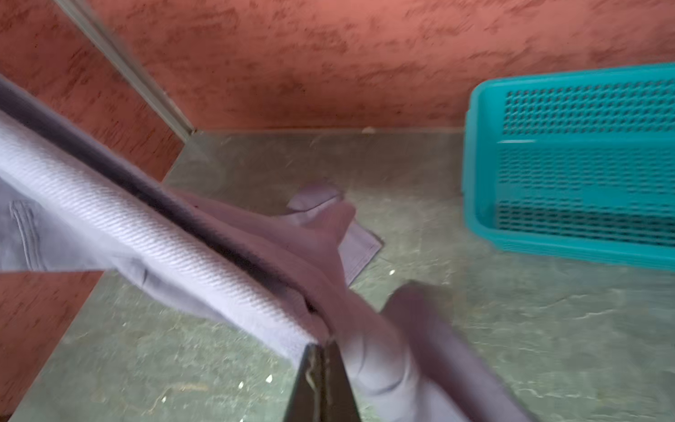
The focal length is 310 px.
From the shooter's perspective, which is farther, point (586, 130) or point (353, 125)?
point (353, 125)

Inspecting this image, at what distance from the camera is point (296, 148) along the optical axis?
72.1 cm

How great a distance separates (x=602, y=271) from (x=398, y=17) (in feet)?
1.423

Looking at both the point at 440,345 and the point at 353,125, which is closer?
the point at 440,345

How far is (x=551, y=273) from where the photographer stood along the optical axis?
442 millimetres

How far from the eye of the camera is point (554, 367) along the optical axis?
394 millimetres

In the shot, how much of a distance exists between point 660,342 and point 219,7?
778 mm

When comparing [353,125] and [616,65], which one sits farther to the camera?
[353,125]

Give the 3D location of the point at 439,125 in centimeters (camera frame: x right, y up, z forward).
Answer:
(20.2, 16.4, 62.3)

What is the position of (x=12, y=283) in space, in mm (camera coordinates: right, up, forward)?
(-668, -137, 590)

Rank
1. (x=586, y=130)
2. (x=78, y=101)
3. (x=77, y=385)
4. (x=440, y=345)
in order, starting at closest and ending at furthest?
1. (x=440, y=345)
2. (x=586, y=130)
3. (x=77, y=385)
4. (x=78, y=101)

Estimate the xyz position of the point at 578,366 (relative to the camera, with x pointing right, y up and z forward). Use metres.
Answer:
(0.278, -0.166, 0.389)

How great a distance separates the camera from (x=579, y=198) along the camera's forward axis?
0.475 metres

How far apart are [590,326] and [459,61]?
1.276ft

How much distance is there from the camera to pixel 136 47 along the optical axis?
0.691m

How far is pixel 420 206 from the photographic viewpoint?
0.549 meters

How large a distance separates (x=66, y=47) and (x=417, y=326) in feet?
2.900

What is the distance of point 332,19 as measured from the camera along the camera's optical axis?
1.635 ft

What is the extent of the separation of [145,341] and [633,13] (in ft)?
2.927

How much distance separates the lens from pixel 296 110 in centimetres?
71.4

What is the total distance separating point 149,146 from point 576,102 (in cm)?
96.3

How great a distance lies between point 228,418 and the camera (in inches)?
18.41

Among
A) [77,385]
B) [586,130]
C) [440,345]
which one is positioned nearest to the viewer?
[440,345]
